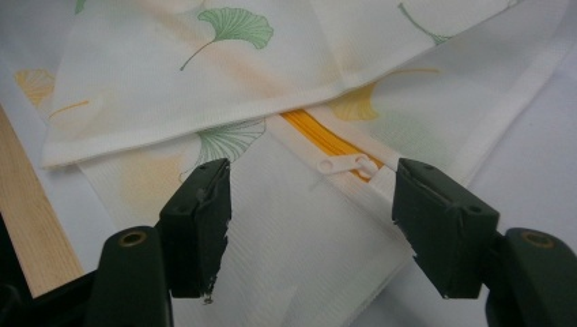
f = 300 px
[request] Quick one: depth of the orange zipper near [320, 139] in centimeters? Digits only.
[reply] 13.8
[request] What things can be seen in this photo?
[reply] A white leaf-print pouch or bag with a zipper, a white surface, a strip of light wood and two dark gripper fingers are in view.
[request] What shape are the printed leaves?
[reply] The printed leaves are fan-shaped with thin stems.
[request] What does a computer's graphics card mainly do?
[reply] It mainly processes and produces the images shown on the screen.
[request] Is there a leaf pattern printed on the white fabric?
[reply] Yes, there is.
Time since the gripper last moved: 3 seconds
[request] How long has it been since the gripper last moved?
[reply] It has been 3 seconds since the gripper last moved.
